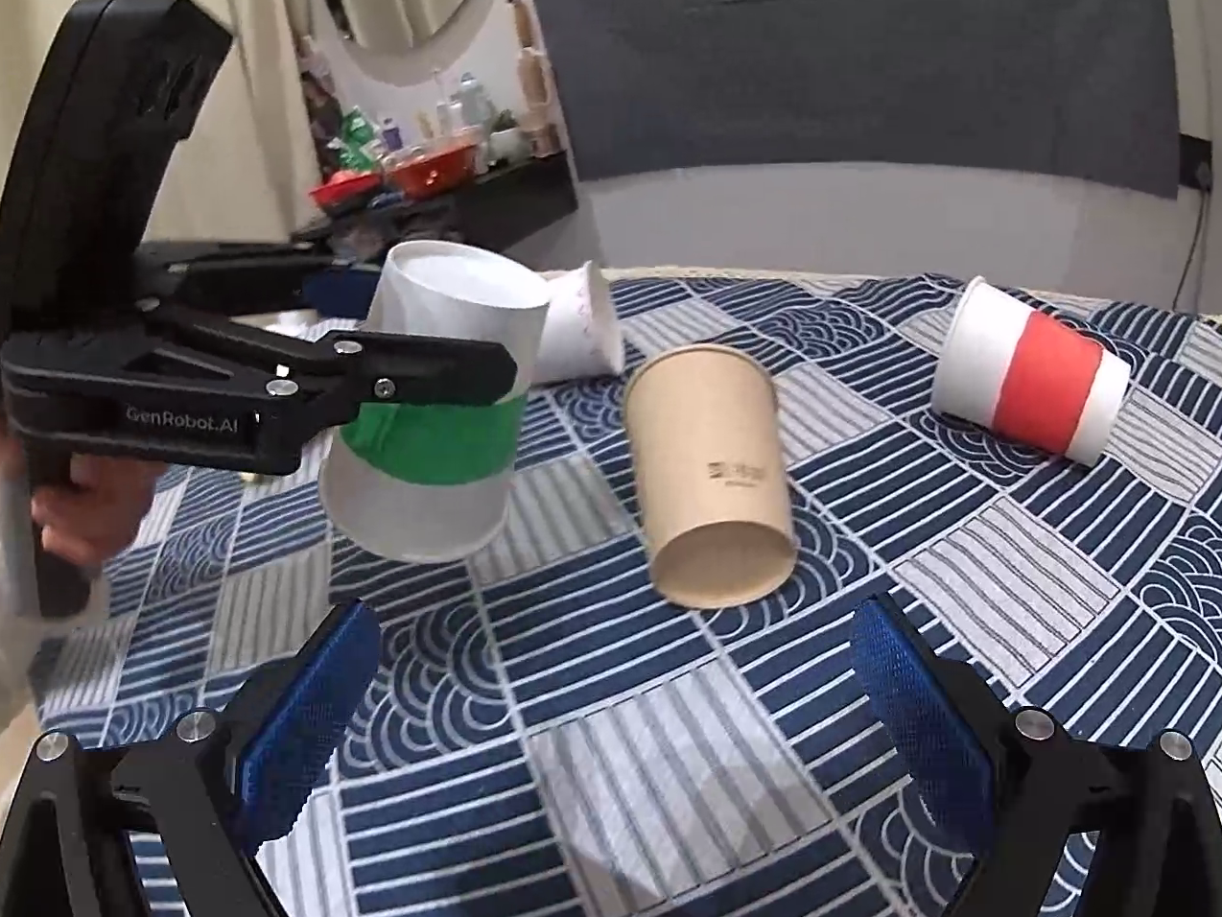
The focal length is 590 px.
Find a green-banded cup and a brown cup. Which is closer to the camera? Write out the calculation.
Green-banded cup: pixel (428, 442), depth ≈ 16.9 cm
Brown cup: pixel (711, 471), depth ≈ 19.1 cm
Comparison: 16.9 < 19.1
Answer: green-banded cup
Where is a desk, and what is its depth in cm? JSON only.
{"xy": [1090, 596], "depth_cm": 16.2}
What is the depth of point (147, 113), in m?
0.098
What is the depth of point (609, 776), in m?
0.161
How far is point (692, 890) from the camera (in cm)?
12.5
